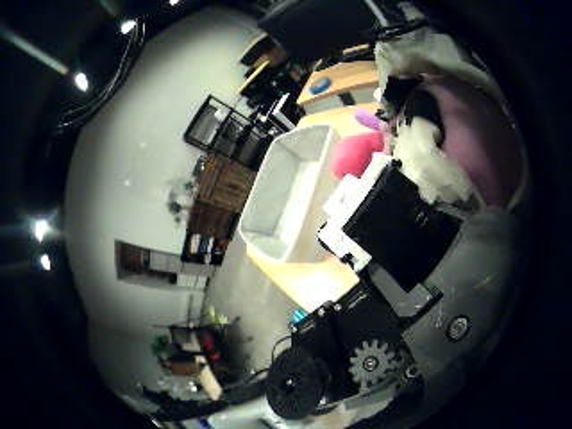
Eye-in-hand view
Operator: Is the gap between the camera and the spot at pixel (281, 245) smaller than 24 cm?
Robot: No
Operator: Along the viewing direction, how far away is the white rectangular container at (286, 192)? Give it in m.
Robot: 0.518 m.
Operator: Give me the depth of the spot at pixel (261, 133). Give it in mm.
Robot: Somewhere near 2677 mm.
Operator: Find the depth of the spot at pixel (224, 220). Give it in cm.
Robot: Estimated at 239.2 cm.
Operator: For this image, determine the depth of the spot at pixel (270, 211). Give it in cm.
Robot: Maybe 49.2 cm.
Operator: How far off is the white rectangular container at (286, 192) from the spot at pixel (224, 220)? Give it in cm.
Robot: They're about 220.4 cm apart.
